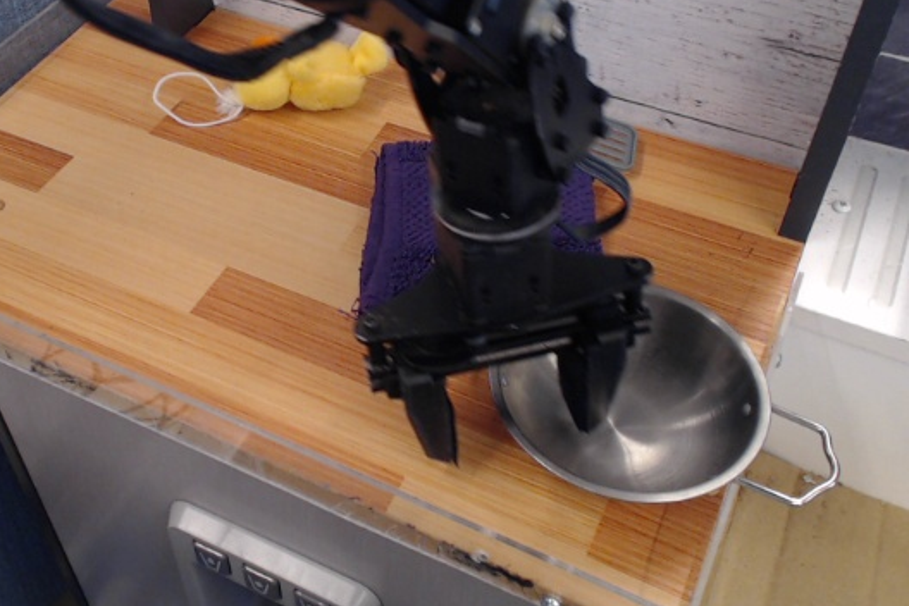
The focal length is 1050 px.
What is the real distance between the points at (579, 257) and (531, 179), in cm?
6.6
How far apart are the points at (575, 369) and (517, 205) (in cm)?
9.8
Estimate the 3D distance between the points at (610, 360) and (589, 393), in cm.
1.7
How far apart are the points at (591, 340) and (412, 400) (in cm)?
6.4
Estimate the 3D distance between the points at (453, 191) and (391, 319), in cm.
5.7
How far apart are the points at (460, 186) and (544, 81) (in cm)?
5.1
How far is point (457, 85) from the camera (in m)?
0.311
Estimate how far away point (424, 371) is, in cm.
35.1
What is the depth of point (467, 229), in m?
0.312
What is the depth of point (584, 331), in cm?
36.0
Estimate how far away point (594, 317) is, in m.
0.358
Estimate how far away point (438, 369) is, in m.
0.355
